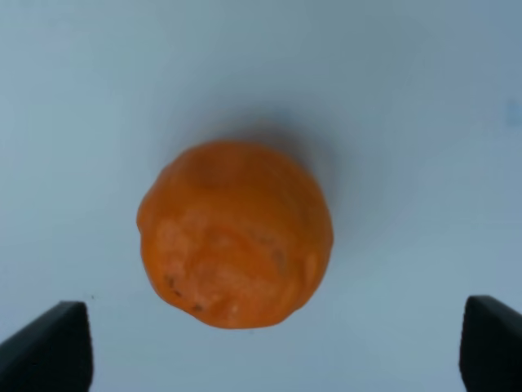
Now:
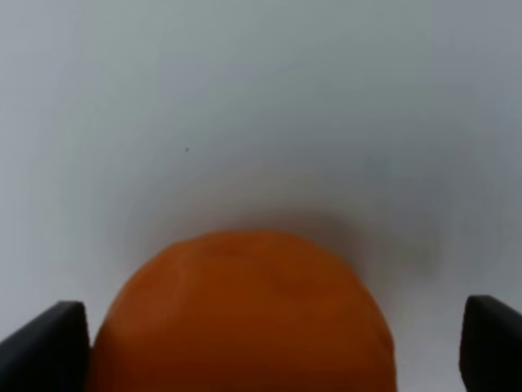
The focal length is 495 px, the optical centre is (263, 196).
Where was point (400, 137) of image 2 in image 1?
[293, 89]
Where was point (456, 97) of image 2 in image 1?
[326, 58]
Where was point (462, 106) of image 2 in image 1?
[331, 64]
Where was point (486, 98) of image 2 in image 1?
[346, 57]
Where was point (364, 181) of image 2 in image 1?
[273, 121]
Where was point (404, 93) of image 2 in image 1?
[291, 58]
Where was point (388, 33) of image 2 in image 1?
[275, 18]
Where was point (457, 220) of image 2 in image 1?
[339, 143]
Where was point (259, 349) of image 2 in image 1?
[194, 225]
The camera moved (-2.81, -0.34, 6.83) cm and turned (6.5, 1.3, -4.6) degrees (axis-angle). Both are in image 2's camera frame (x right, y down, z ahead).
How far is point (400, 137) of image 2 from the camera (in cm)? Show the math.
Match in image 1: (293, 89)
Lens distortion: small
With the camera's turn undone = (293, 89) rotated by (-6.5, -1.3, 4.6) degrees = (287, 149)
Shift in x = 287 − 400 = -113 px
Pixels from centre = 287 − 263 = 24 px
Depth = (focal length × move right − pixels from centre × move ahead) / shift = (495 × (-2.81) − 24 × 6.83) / (-113) = (-1390.95 − 163.92) / (-113) = -1554.87 / (-113) = 13.8 cm
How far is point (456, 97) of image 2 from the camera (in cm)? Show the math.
Match in image 1: (326, 58)
Lens distortion: small
With the camera's turn undone = (326, 58) rotated by (-6.5, -1.3, 4.6) degrees = (322, 122)
Shift in x = 322 − 456 = -134 px
Pixels from centre = 322 − 263 = 59 px
Depth = (focal length × move right − pixels from centre × move ahead) / shift = (495 × (-2.81) − 59 × 6.83) / (-134) = (-1390.95 − 402.97) / (-134) = -1793.92 / (-134) = 13.4 cm
